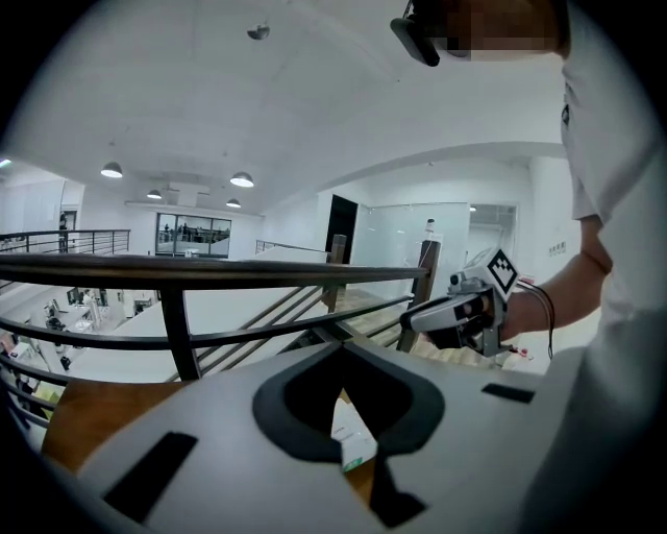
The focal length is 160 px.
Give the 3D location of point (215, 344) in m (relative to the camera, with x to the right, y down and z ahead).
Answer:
(-0.351, 0.228, 0.363)

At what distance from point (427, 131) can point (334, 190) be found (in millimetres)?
2517

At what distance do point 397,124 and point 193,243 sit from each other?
7701 mm

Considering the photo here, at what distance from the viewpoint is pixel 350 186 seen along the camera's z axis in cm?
366.5

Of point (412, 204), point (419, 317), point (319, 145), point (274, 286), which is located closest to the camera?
point (419, 317)

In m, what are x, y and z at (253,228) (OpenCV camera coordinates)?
(-3.621, -1.633, 6.352)

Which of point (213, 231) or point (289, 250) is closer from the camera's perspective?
point (289, 250)

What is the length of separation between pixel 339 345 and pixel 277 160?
498.4 centimetres

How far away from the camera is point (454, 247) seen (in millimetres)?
2676

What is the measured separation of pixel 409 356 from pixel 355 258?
4.35 metres

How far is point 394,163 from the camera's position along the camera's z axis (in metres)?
1.58

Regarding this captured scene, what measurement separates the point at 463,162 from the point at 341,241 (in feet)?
9.81

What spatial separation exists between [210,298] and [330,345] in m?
2.06

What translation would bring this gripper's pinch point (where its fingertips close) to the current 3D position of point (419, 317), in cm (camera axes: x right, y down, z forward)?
(10.1, 1.5, 7.9)

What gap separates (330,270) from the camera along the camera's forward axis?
569 millimetres

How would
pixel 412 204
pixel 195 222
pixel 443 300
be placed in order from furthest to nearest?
pixel 195 222, pixel 412 204, pixel 443 300

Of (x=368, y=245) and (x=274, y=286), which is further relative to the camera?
(x=368, y=245)

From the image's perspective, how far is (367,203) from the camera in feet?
13.56

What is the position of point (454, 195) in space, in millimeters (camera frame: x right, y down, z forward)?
(2394, -1433, 2601)

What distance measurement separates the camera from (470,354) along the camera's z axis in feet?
5.31

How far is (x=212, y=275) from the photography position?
1.080 ft

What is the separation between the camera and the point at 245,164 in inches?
148.43

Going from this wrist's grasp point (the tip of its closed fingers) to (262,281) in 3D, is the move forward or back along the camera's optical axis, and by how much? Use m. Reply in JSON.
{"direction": "forward", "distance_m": 0.309}

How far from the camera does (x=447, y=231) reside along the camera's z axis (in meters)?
2.78

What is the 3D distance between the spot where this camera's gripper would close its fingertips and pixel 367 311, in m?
0.74

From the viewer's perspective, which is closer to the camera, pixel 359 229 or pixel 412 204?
pixel 412 204

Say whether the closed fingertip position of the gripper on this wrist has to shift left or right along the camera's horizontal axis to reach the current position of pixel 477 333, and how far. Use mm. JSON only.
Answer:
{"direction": "right", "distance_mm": 212}
